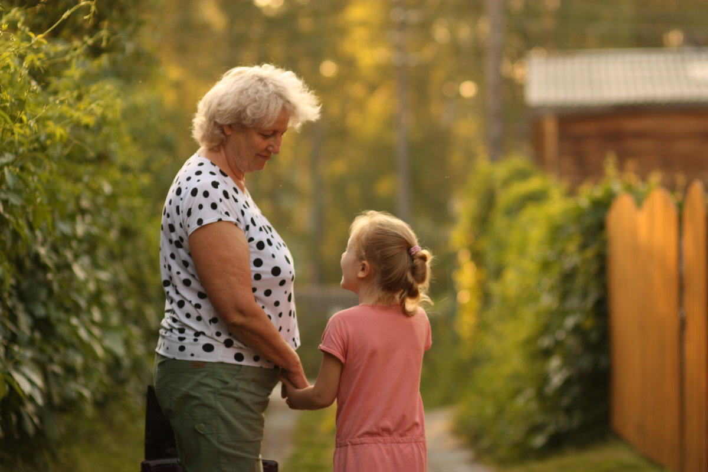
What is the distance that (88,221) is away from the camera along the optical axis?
951 centimetres

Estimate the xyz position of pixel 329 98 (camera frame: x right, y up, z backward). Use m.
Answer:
(-1.11, 6.25, -79.56)

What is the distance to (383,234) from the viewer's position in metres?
5.69

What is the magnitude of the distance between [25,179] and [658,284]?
18.2 ft

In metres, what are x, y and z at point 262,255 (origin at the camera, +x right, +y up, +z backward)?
(-0.28, -0.06, -5.44)

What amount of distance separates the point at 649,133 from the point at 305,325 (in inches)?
567

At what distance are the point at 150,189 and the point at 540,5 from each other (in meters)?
62.5

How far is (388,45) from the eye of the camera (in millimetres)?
72812

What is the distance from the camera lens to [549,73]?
39.3m

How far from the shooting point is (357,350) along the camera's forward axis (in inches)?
222

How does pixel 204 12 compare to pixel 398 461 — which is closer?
pixel 398 461

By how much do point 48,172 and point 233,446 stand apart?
2.04 m

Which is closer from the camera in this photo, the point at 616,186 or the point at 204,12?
the point at 616,186

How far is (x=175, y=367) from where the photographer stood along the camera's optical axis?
5363 millimetres

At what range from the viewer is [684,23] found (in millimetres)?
72625

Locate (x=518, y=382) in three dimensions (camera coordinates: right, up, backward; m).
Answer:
(1.34, -1.19, -14.24)

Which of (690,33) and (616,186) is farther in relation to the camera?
(690,33)

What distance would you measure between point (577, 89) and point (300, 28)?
3993 cm

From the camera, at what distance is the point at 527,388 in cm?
1379

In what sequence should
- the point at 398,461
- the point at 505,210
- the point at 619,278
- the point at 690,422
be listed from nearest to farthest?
the point at 398,461, the point at 690,422, the point at 619,278, the point at 505,210

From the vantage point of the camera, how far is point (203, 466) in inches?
207

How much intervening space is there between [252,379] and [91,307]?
3.58 m

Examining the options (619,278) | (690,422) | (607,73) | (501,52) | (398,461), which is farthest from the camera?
(607,73)
